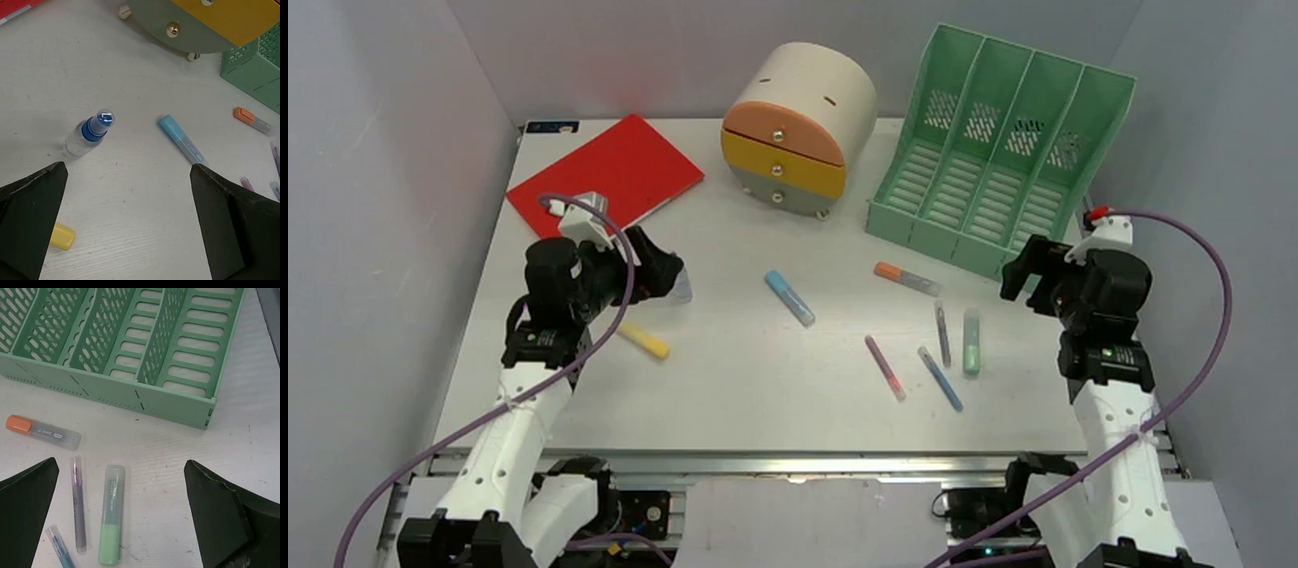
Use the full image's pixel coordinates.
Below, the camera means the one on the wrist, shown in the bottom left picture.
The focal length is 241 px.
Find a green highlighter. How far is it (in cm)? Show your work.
Location: (110, 515)
Edges: (108, 566), (114, 465)
Apparent size = sqrt((114 - 108)**2 + (566 - 465)**2) = 101 px
Actual size ~ 11.8 cm
Depth = focal length * actual size / apparent size = 241 * 11.8 / 101 = 28.2 cm
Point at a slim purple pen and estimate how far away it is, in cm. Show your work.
Location: (78, 502)
Edges: (75, 457), (81, 552)
Apparent size = sqrt((81 - 75)**2 + (552 - 457)**2) = 95 px
Actual size ~ 12.2 cm
Depth = focal length * actual size / apparent size = 241 * 12.2 / 95 = 30.9 cm
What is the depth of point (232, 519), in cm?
8.4
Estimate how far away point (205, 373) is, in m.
0.32
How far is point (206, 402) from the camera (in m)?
0.22
